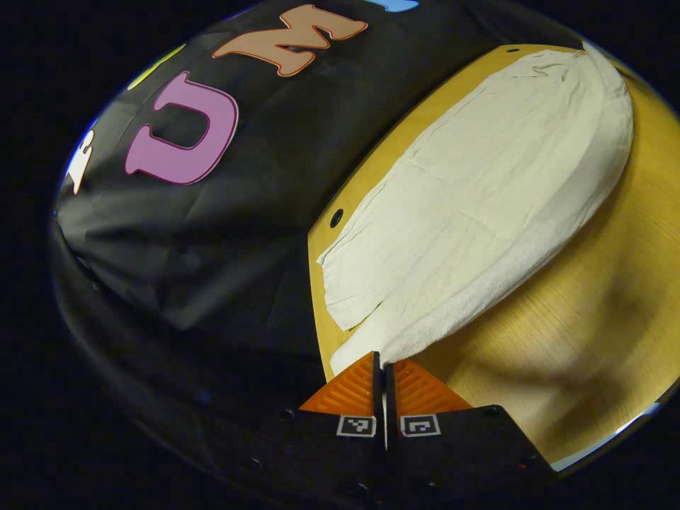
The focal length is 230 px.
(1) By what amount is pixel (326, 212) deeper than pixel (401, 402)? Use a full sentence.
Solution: The depth gap between pixel (401, 402) and the farther pixel (326, 212) is 543 mm.
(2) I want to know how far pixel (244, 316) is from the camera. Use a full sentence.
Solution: The scene depth at pixel (244, 316) is 678 mm.
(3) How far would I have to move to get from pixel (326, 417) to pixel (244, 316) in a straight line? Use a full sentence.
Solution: The segment joining pixel (326, 417) and pixel (244, 316) has a length of 706 mm.
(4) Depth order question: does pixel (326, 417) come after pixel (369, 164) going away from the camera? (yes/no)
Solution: No
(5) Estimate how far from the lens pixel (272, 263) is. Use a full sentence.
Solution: The estimated depth of pixel (272, 263) from the camera is 654 mm.
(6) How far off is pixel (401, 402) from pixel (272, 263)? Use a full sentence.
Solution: The direct distance between pixel (272, 263) and pixel (401, 402) works out to 623 mm.
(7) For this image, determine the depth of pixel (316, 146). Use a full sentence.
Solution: The depth of pixel (316, 146) is 504 mm.
